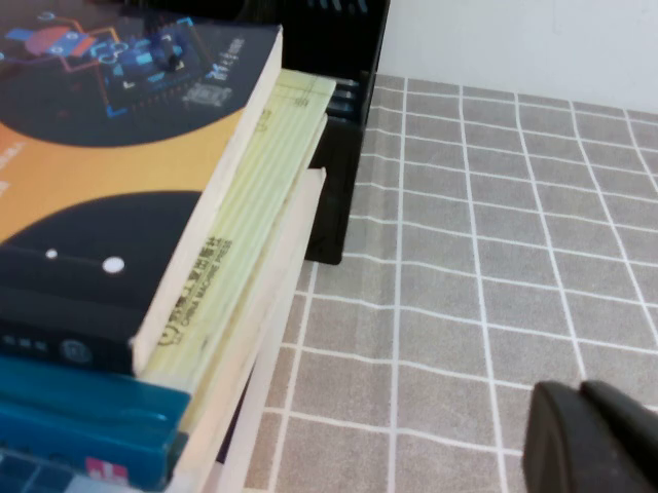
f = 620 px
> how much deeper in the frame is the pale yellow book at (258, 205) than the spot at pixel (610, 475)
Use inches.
4.8
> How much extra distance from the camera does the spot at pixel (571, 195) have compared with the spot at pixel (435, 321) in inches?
4.5
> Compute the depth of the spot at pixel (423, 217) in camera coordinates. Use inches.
16.2
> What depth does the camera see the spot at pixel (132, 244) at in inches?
6.3
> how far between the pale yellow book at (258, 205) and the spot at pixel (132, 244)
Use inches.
2.1
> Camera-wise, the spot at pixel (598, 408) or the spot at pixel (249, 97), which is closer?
spot at pixel (598, 408)
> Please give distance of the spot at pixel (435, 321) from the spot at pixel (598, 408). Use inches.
9.4
